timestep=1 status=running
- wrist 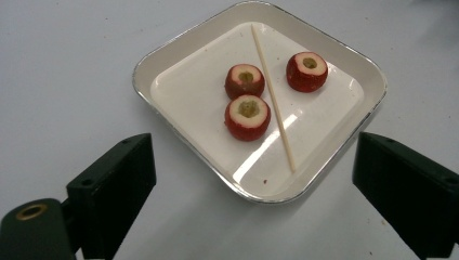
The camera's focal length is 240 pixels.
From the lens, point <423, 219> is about 6 centimetres away.
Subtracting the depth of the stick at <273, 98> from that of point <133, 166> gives -10 centimetres.
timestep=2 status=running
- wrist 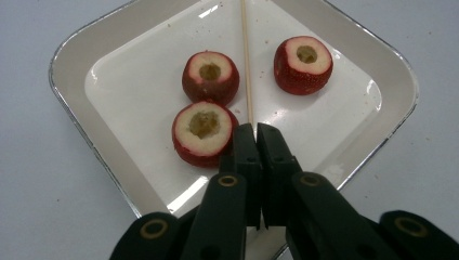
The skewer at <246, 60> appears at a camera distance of 14 centimetres.
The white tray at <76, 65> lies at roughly 13 centimetres from the camera.
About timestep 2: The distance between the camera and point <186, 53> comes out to 14 centimetres.
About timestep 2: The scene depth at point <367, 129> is 13 centimetres.
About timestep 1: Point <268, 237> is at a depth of 13 centimetres.
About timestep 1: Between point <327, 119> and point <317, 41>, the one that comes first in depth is point <327, 119>.
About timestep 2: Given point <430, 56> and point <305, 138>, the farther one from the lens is point <430, 56>.
